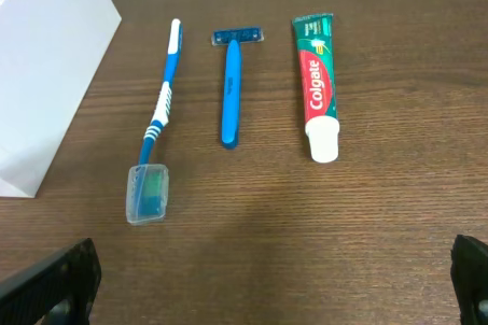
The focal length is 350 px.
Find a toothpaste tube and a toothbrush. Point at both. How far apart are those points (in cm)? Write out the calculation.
Toothpaste tube: at (310, 27), depth ≈ 28.2 cm
Toothbrush: at (159, 118), depth ≈ 24.9 cm
Gap in the image plane ≈ 13.4 cm
Depth gap = 28.2 - 24.9 = 3.3 cm
Straight-line distance = √(gap in the image plane² + depth gap²) = √(13.4² + 3.3²) = 13.8 cm
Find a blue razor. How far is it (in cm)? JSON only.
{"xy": [229, 38], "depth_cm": 29.9}
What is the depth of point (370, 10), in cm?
30.5
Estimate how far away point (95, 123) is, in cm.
27.0
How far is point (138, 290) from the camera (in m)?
0.194
